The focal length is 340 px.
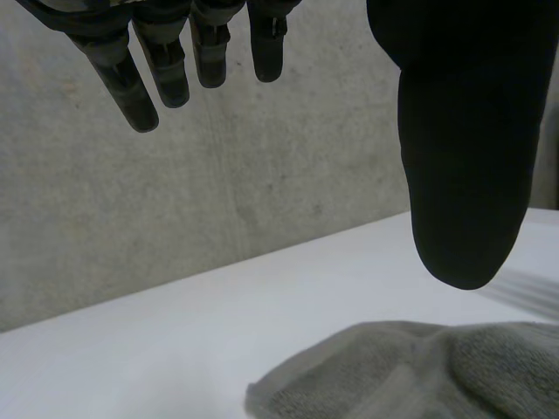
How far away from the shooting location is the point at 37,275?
2.059 feet

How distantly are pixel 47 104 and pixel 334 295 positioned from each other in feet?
1.958

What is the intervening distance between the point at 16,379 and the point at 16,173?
340 millimetres

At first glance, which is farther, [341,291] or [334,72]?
[334,72]

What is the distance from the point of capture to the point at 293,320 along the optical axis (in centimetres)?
50.1

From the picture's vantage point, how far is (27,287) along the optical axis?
0.625 m

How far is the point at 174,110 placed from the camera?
0.688 metres

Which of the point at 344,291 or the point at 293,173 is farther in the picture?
the point at 293,173

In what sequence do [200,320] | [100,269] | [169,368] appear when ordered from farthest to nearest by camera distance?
[100,269] → [200,320] → [169,368]

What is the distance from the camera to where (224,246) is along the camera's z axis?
766mm

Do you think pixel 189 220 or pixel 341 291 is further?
pixel 189 220

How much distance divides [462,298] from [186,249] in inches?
20.61

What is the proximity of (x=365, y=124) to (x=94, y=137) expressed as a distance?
61.9 cm

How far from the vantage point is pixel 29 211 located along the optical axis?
61.0 centimetres

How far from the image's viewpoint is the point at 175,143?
2.285 feet

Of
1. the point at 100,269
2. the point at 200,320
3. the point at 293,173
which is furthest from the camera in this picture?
the point at 293,173

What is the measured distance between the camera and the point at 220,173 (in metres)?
0.742

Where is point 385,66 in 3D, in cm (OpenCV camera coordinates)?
(27.2, -37.7, 88.0)

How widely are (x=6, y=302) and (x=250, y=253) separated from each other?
1.529 feet

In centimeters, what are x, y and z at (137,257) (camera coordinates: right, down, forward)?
(-29.0, 9.1, 69.5)

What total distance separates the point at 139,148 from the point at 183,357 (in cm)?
41.2

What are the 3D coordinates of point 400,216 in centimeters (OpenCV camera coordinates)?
(32.6, 1.2, 92.9)

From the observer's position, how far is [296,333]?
46.7 cm
